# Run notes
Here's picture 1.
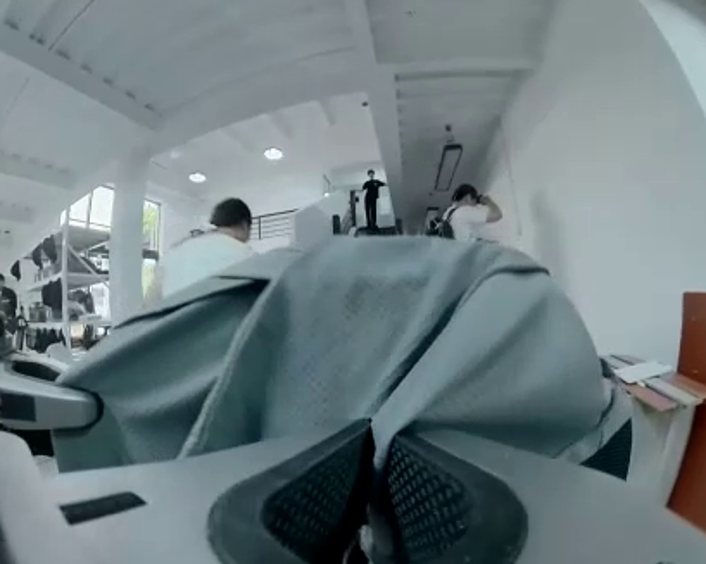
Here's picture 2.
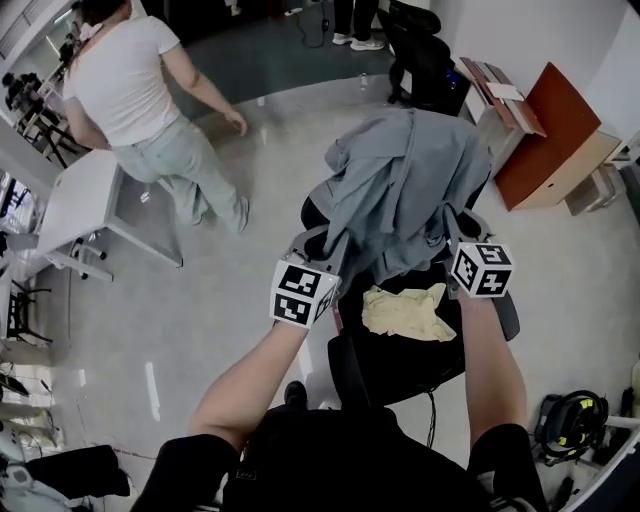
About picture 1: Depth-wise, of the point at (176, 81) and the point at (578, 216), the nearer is the point at (578, 216).
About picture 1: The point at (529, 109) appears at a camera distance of 1.67 m.
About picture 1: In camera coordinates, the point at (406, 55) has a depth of 1.52 m.
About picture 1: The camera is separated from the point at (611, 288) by 1.04 m.
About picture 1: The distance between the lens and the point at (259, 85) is 1.77 m.
